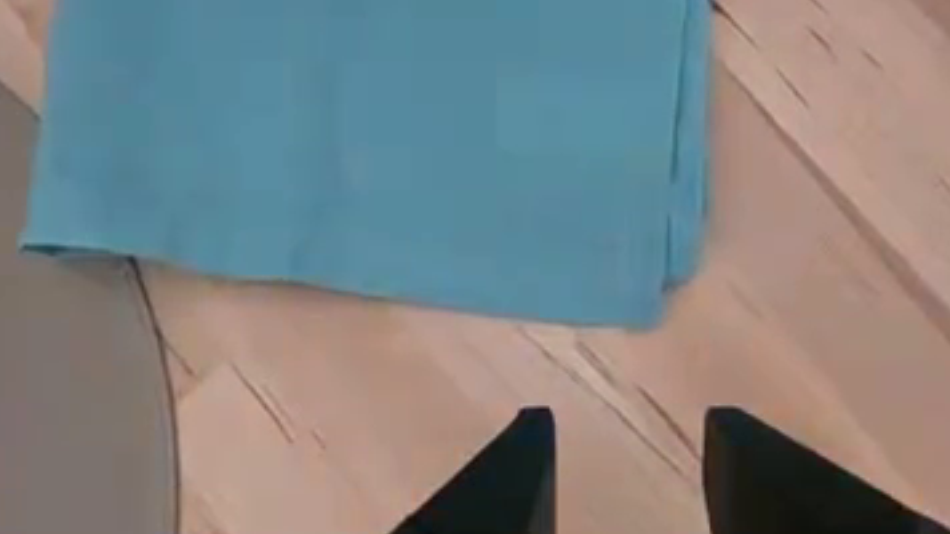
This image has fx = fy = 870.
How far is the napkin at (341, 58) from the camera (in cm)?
30.7
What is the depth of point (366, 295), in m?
0.28
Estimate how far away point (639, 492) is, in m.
0.27
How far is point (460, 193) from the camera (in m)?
0.28
